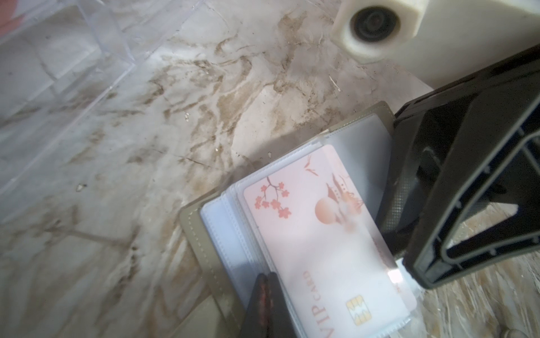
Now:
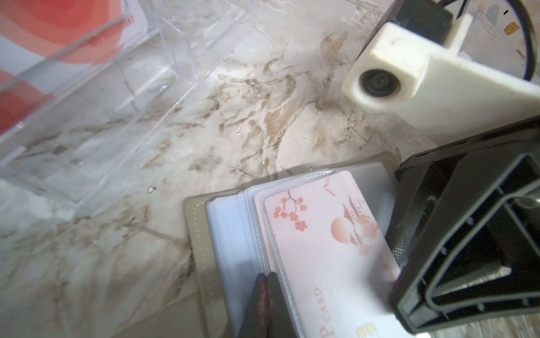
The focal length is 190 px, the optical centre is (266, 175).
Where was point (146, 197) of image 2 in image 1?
[75, 196]
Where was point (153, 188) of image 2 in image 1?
[83, 186]
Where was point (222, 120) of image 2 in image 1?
[167, 106]
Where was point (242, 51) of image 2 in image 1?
[190, 30]
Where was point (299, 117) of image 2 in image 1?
[256, 100]
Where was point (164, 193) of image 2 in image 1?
[97, 191]
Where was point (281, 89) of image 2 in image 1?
[236, 71]
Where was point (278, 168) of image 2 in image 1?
[234, 155]
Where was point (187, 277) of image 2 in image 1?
[129, 280]
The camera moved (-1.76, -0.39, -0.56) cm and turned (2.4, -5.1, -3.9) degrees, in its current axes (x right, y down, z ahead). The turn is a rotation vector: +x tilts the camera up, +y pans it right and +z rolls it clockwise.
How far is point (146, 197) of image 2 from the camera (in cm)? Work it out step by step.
In image 1: (75, 196)
Lens distortion: small
With the camera's turn undone = (75, 196) rotated by (-2.4, 5.1, 3.9) degrees = (105, 191)
Parallax in x = 105 - 146 = -41 px
Pixels from centre = 105 - 266 = -161 px
Depth = (focal length * move right - pixels from centre * move ahead) / parallax = (190 * (-1.76) - (-161) * (-0.56)) / (-41) = (-334.4 - 90.16) / (-41) = -424.56 / (-41) = 10.4 cm
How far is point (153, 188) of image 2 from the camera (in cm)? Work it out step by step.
In image 1: (83, 186)
Lens distortion: small
With the camera's turn undone = (83, 186) rotated by (-2.4, 5.1, 3.9) degrees = (112, 182)
Parallax in x = 112 - 153 = -41 px
Pixels from centre = 112 - 266 = -154 px
Depth = (focal length * move right - pixels from centre * move ahead) / parallax = (190 * (-1.76) - (-154) * (-0.56)) / (-41) = (-334.4 - 86.24) / (-41) = -420.64 / (-41) = 10.3 cm
